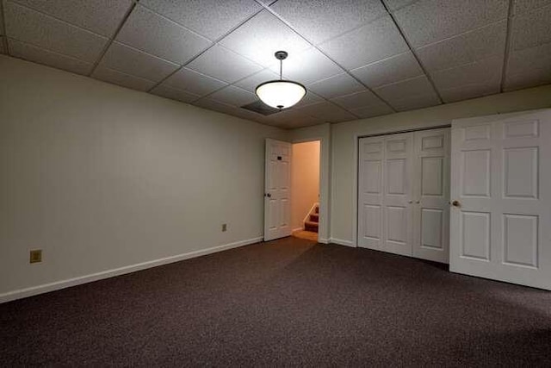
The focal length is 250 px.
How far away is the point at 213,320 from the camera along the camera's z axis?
2.11 metres

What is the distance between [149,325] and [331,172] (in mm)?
3774

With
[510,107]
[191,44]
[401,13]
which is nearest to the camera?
[401,13]

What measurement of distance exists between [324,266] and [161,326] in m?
2.15

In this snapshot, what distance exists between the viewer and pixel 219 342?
182cm

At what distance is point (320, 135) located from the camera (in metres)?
4.83

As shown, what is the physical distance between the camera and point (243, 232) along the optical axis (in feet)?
14.9

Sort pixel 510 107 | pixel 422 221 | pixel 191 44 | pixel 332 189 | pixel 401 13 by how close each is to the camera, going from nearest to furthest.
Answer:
1. pixel 401 13
2. pixel 191 44
3. pixel 510 107
4. pixel 422 221
5. pixel 332 189

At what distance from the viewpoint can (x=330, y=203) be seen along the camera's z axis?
15.6 ft

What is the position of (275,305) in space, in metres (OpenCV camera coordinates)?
(0.00, 1.16, 2.36)

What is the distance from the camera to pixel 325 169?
4.74m

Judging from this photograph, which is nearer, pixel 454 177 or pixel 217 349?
pixel 217 349

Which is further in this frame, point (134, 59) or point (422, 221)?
point (422, 221)

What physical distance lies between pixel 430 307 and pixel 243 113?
3615mm

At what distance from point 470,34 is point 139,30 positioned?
2612 mm

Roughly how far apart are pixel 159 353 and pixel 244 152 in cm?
336

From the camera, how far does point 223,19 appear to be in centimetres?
181

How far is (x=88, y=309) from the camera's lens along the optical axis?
7.36 feet

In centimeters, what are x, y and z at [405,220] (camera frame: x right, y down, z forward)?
(213, 59, 404)

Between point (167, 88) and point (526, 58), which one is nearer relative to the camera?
point (526, 58)

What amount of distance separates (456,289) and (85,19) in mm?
4283

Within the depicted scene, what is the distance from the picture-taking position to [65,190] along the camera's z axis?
8.87ft

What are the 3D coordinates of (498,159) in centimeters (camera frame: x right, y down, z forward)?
(272, -29, 301)
